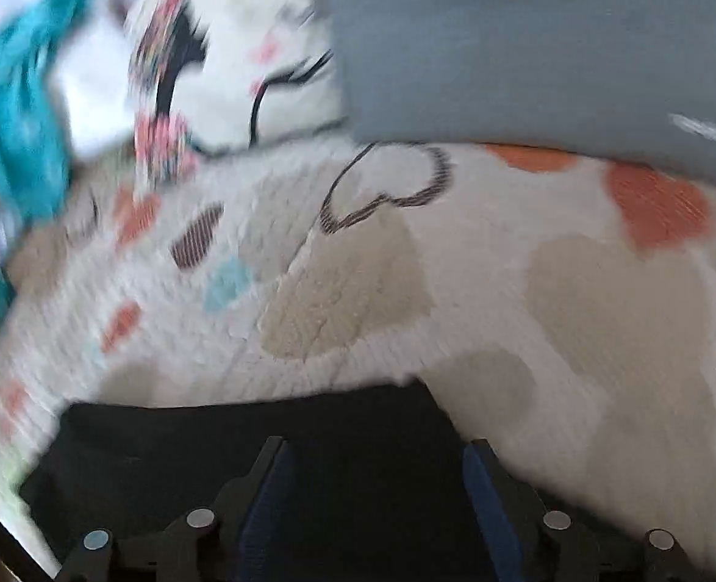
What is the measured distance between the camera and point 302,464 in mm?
165

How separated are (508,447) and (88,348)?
1.315ft

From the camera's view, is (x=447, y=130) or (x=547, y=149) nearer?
(x=547, y=149)

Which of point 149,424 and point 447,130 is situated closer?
point 149,424

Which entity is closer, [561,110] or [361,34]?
[561,110]

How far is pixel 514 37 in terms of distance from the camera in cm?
21.4

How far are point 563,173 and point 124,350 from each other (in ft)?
1.271

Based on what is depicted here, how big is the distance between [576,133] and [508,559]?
0.270m

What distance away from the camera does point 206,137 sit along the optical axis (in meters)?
0.382

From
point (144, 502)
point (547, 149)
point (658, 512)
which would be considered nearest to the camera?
point (658, 512)

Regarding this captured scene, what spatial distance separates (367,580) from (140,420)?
19.4cm

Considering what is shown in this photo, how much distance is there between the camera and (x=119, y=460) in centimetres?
20.5

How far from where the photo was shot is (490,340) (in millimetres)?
176

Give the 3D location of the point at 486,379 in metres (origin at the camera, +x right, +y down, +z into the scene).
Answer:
(0.060, 0.040, 0.165)

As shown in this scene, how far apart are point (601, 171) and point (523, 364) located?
16.3 cm

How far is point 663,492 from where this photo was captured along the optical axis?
10.6cm

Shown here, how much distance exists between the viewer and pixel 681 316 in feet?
0.475

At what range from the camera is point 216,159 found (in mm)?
426

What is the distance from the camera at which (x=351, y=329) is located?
8.22 inches

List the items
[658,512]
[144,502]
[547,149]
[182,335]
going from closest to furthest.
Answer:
1. [658,512]
2. [144,502]
3. [547,149]
4. [182,335]

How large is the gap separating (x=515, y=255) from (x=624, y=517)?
149 millimetres

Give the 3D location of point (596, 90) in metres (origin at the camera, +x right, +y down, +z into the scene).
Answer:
(0.164, -0.152, 0.201)

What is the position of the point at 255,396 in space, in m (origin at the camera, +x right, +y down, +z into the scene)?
(-0.060, 0.060, 0.208)
